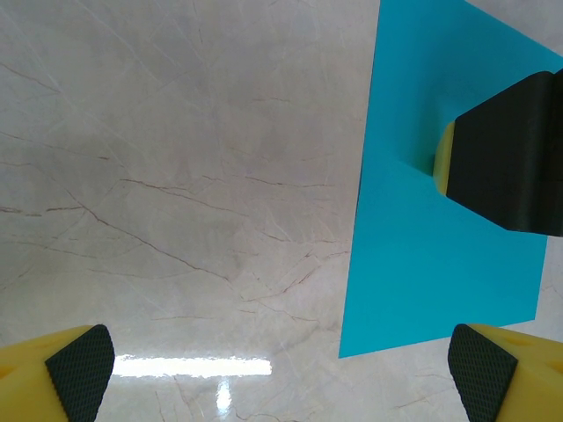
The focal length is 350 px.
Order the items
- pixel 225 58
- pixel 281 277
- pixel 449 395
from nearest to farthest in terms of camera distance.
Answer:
1. pixel 225 58
2. pixel 281 277
3. pixel 449 395

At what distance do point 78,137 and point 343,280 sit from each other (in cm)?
12.7

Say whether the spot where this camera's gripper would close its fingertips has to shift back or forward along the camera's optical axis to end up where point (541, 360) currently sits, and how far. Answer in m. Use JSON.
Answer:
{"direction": "back", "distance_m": 0.025}

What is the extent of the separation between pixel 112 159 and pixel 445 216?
178 millimetres

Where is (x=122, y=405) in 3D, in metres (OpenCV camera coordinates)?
(-0.056, 0.071, 0.125)

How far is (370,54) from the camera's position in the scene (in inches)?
6.40

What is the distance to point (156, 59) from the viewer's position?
4.66 inches

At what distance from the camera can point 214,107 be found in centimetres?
13.0

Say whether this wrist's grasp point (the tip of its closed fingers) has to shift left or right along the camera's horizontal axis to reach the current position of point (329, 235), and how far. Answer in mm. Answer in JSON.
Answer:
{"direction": "right", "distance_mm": 24}

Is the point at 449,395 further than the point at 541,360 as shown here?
Yes

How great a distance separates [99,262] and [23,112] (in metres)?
0.05

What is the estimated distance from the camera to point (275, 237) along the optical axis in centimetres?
14.9

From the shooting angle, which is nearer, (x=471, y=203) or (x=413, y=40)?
(x=471, y=203)

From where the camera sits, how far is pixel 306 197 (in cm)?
15.4

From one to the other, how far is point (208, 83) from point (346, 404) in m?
0.17

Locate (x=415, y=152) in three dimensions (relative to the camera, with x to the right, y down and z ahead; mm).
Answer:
(75, -32, 184)

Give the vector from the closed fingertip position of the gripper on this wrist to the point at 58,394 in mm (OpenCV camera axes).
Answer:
(-47, 3, -21)

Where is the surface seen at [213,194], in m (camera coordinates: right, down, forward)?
(-0.024, -0.007, 0.133)

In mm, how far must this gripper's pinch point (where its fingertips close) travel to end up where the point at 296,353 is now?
75

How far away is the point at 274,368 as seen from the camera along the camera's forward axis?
0.16 metres

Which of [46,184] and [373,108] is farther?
[373,108]

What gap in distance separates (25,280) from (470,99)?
23.2cm

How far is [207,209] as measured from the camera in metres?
0.13

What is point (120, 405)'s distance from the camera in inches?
4.91

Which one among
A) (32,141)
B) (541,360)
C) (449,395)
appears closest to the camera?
(541,360)

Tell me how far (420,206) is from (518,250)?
0.11 m

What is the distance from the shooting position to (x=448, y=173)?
0.16m
